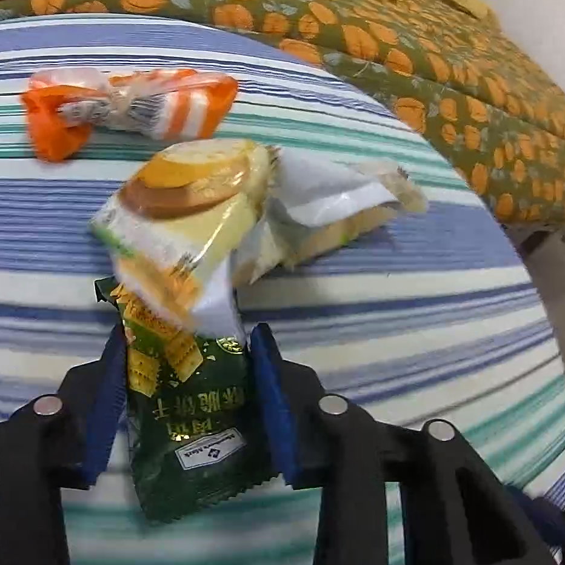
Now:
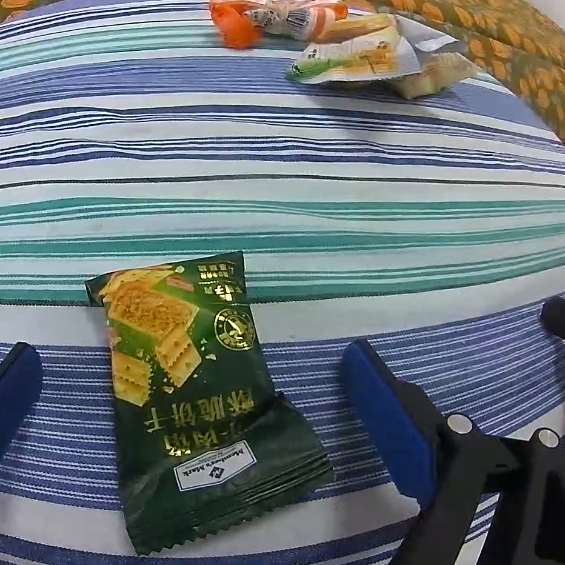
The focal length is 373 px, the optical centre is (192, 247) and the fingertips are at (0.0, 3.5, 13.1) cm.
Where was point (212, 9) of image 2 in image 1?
[24, 99]
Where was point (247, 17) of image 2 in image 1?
[62, 117]
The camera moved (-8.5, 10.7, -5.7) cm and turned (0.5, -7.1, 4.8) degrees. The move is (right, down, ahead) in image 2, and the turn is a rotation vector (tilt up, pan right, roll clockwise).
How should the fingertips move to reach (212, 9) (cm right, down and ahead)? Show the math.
Match in image 1: (24, 99)
Lens distortion: too large to triangulate
Depth ≈ 23.1 cm
Right of the camera ≈ 1.4 cm
Down from the camera ≈ -17.3 cm
Offset = (right, down, depth) - fingertips = (1.4, -17.3, 23.1) - (0.0, 3.5, 13.1) = (1.4, -20.8, 10.0) cm
Would the fingertips close on that exact spot? no
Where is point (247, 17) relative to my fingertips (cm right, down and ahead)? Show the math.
Match in image 1: (62, 117)
Lens distortion: too large to triangulate
Depth ≈ 22.7 cm
Right of the camera ≈ 3.9 cm
Down from the camera ≈ -16.4 cm
Offset = (right, down, depth) - fingertips = (3.9, -16.4, 22.7) - (0.0, 3.5, 13.1) = (3.9, -19.9, 9.6) cm
Would the fingertips close on that exact spot? no
